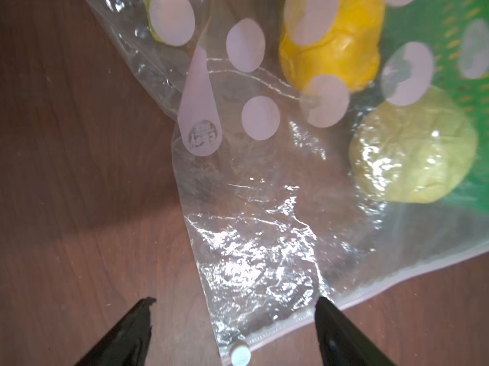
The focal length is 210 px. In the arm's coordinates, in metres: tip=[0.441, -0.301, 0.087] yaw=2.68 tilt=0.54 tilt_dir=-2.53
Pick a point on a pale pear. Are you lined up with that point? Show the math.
Pale pear: at (412, 152)
Spot straight below the gripper: (211, 257)
Error right in the image ≈ 0.114 m
Error up in the image ≈ 0.071 m
Image right, in the arm's axes = (cos(yaw), sin(yaw)) = (cos(2.68), sin(2.68)) = (-0.895, 0.445)
Image up, in the arm's axes = (-sin(yaw), cos(yaw)) = (-0.445, -0.895)
Move = error right × image right + error up × image up = 0.114 × (-0.895, 0.445) + 0.071 × (-0.445, -0.895) = (-0.134, -0.013) m
Goal = tip + move = (0.441, -0.301) + (-0.134, -0.013) = (0.307, -0.314) m
Length of the move = √((-0.134)² + (-0.013)²) = 0.135 m
Lined up (within 0.02 m)? 0.135 ≥ 0.02, so no
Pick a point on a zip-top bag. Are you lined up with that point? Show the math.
Zip-top bag: at (256, 221)
Spot straight below the gripper: (211, 257)
Error right in the image ≈ 0.036 m
Error up in the image ≈ 0.025 m
Image right, in the arm's axes = (cos(yaw), sin(yaw)) = (cos(2.68), sin(2.68)) = (-0.895, 0.445)
Image up, in the arm's axes = (-sin(yaw), cos(yaw)) = (-0.445, -0.895)
Move = error right × image right + error up × image up = 0.036 × (-0.895, 0.445) + 0.025 × (-0.445, -0.895) = (-0.043, -0.006) m
Goal = tip + move = (0.441, -0.301) + (-0.043, -0.006) = (0.398, -0.307) m
Length of the move = √((-0.043)² + (-0.006)²) = 0.043 m
Lined up (within 0.02 m)? 0.043 ≥ 0.02, so no
